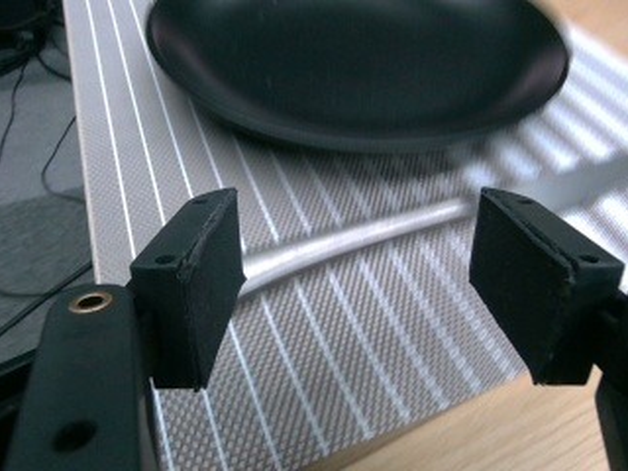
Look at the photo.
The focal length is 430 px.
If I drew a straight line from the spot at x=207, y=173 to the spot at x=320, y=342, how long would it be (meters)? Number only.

0.091

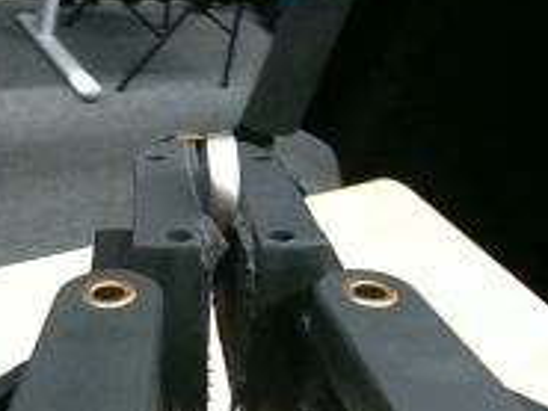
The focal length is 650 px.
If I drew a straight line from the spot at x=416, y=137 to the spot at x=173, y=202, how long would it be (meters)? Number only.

1.444

